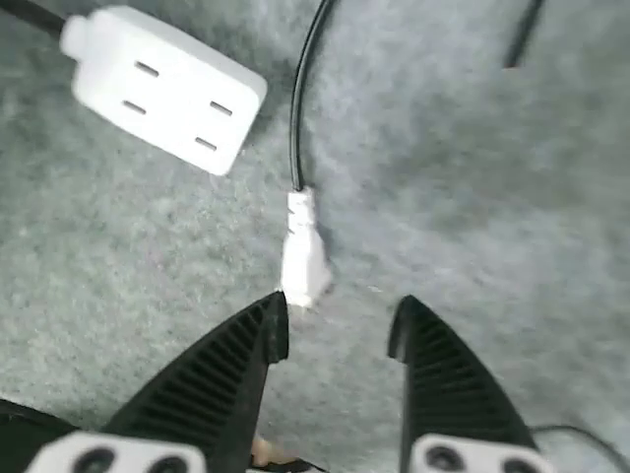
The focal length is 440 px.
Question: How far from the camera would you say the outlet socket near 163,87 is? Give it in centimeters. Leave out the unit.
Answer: 11.6

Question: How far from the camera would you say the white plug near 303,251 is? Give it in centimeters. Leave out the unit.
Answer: 15.8

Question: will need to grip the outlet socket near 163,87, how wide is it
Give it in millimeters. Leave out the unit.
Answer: 31

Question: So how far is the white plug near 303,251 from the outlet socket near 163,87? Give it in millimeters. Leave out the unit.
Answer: 70

